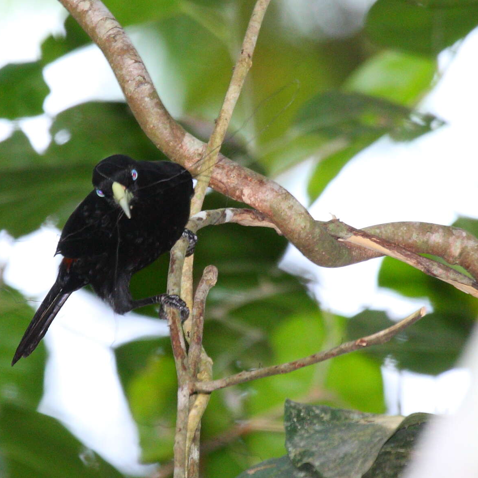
How far does the camera sit from the black bird (millimeters)? No need to be exact.
=> about 758 millimetres
Which lies at a shorter distance from the camera: the spot at (x=129, y=359) or the large green leaf at pixel (x=14, y=186)?
=> the large green leaf at pixel (x=14, y=186)
what depth is the spot at (x=154, y=275) at
Answer in millimeters. No need to be exact.
=> about 1050 millimetres
Work out whether the spot at (x=15, y=102) or the spot at (x=364, y=246) is the more distant one.
=> the spot at (x=15, y=102)
How far does the large green leaf at pixel (x=14, y=186) sit from the black bird at pixel (x=117, y=237) (millimeters)? No need to be exact.
=> about 199 millimetres
